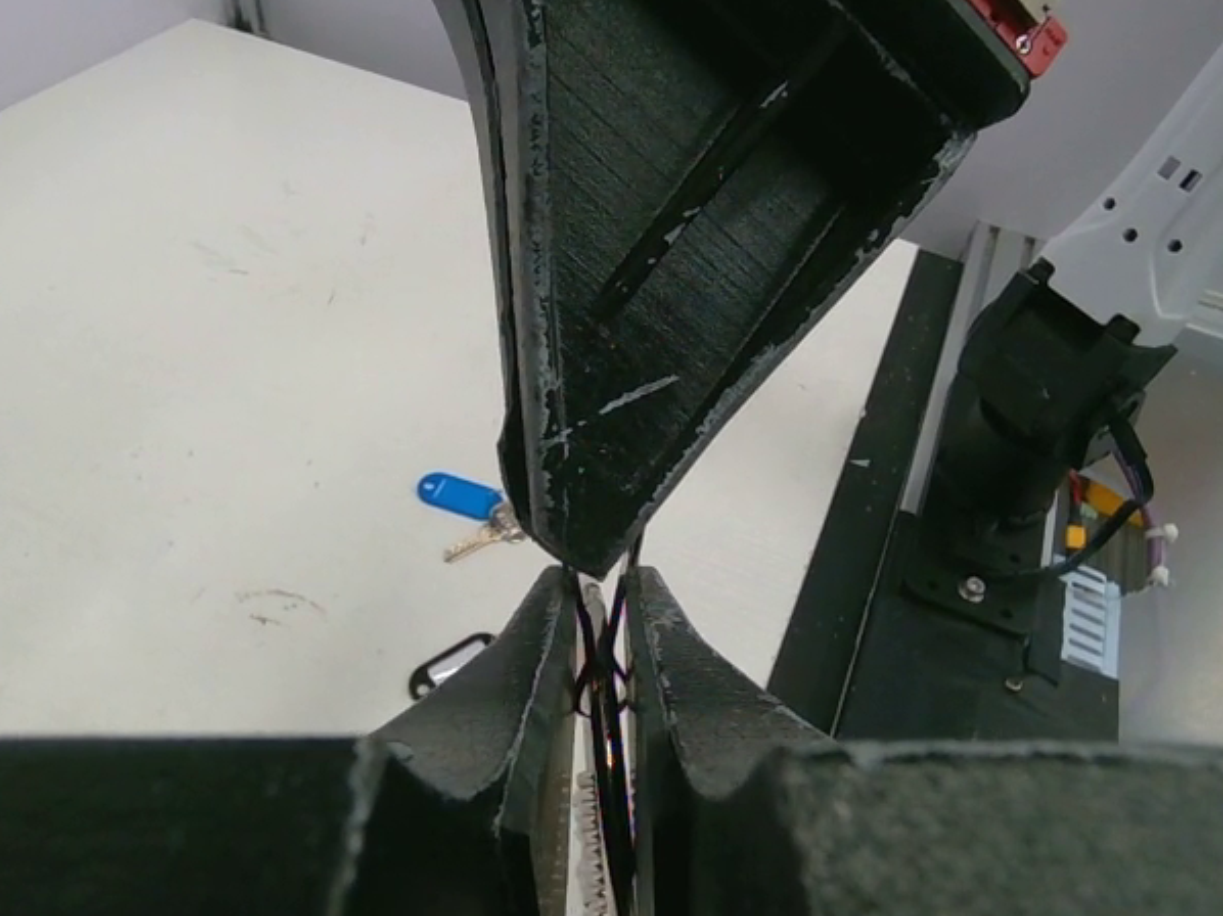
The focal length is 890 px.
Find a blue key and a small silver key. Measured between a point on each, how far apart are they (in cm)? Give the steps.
Blue key: at (446, 493), depth ≈ 48.4 cm
Small silver key: at (477, 540), depth ≈ 46.5 cm
Difference in the image plane ≈ 3.1 cm
Depth difference = 48.4 − 46.5 = 1.9 cm
Distance = √(difference in the image plane² + depth difference²) = √(3.1² + 1.9²) = 3.6 cm
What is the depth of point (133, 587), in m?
0.427
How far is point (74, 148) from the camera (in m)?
0.664
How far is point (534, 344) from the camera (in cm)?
12.1
